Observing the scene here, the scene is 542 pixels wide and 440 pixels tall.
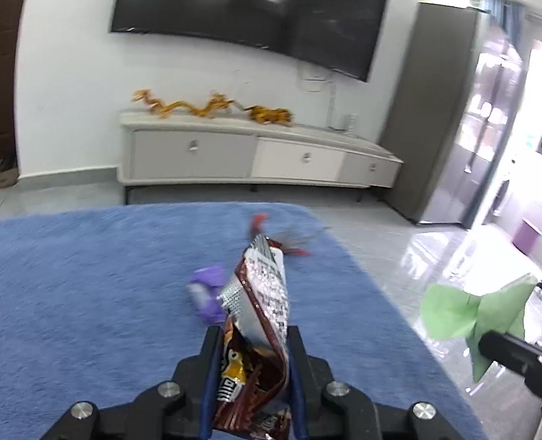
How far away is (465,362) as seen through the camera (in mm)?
870

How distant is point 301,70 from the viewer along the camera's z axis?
1574mm

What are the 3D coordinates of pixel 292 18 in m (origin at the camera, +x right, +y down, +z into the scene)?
(0.130, -1.109, 1.307)

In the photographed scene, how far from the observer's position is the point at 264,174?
151.6cm

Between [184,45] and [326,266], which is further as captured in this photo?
[184,45]

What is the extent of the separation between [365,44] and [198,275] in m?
1.899

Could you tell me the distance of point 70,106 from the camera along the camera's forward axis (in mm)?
1104

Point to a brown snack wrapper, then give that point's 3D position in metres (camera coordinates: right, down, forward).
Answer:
(258,318), at (-0.004, 0.031, 0.087)

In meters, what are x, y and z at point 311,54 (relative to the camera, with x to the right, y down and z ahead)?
(0.245, -0.967, 1.482)

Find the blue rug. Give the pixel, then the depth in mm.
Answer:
[45, 318], 192 mm

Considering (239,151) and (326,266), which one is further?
(239,151)

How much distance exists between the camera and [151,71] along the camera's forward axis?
121.7cm

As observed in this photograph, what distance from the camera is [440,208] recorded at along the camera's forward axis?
194.8 cm

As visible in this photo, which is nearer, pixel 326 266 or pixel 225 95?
pixel 326 266

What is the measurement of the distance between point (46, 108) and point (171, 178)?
78.2 cm

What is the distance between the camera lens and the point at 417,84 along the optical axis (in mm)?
1767

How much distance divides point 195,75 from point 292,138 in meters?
0.600

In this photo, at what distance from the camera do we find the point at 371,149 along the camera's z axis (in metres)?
1.801

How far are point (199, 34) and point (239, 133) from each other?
554mm
